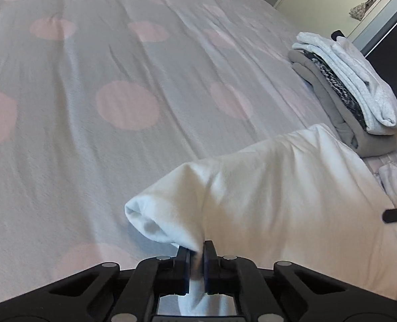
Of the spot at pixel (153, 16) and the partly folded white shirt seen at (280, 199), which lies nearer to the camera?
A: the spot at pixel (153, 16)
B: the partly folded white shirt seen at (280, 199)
B

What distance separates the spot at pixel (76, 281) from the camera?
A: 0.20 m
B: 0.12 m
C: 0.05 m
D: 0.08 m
D

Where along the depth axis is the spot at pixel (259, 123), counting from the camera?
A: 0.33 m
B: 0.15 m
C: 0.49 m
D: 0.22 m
A

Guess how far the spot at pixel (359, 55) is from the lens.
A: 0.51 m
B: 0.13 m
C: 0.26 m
A

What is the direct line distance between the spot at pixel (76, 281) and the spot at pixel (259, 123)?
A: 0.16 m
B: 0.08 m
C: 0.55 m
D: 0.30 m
D

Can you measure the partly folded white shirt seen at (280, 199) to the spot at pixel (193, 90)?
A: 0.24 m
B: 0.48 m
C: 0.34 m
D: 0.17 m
D

